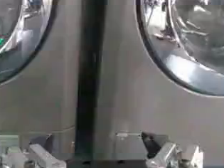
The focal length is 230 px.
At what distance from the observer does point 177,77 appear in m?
0.767

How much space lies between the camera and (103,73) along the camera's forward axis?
0.707 meters

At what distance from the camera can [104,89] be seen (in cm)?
73.4

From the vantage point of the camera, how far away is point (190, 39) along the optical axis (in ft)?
2.561
